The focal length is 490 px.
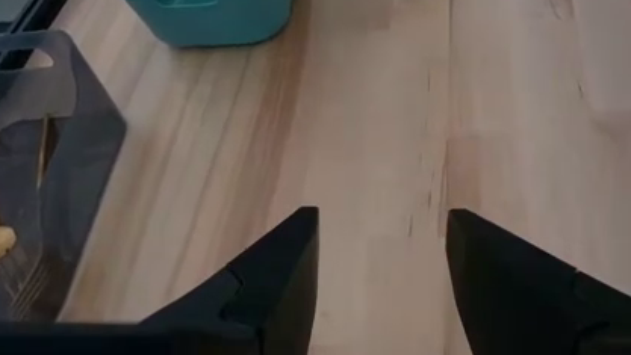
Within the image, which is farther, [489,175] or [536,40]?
[536,40]

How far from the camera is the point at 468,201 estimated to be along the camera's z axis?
29.2 centimetres

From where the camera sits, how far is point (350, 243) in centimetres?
29.6

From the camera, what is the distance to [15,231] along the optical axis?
318 millimetres

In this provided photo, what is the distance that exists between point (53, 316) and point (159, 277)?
6.7 cm

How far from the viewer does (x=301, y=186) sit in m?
0.33

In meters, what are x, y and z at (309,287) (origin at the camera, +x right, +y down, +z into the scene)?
(-0.001, 0.020, 0.092)

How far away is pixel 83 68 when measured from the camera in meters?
0.35

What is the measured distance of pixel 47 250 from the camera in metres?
0.32

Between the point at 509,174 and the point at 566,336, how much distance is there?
0.823ft

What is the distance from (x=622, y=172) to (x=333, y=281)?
0.598 feet

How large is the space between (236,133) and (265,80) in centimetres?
5.2

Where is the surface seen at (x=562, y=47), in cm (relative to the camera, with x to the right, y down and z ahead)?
(17.7, -9.3, 33.5)

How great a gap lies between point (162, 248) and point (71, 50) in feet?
0.49

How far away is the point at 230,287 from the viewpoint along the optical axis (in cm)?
7.0

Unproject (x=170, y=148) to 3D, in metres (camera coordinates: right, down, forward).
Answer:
(-0.107, -0.022, 0.368)

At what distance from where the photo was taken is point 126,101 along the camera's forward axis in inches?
15.98

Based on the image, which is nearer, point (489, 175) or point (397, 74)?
point (489, 175)

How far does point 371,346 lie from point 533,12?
27.3 centimetres

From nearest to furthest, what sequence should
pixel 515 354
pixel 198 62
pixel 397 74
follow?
pixel 515 354
pixel 397 74
pixel 198 62

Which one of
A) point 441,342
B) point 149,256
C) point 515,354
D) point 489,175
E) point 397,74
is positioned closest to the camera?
point 515,354

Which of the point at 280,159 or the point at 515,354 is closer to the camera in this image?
the point at 515,354

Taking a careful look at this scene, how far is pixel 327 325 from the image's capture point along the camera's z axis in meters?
0.27
